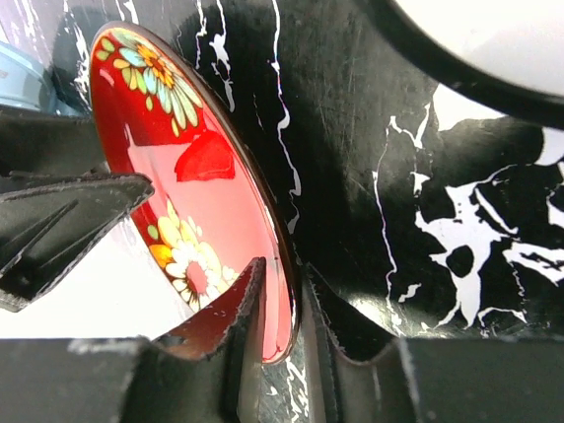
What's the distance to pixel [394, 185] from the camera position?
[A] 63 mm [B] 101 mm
[B]
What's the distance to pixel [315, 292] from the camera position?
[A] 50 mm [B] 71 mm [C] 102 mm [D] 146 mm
[C]
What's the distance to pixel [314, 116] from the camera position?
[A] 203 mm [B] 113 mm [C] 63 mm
[B]
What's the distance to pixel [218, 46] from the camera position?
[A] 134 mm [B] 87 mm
[A]
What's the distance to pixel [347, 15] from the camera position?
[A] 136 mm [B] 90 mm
[B]
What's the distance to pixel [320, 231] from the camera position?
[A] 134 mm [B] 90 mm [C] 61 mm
[A]
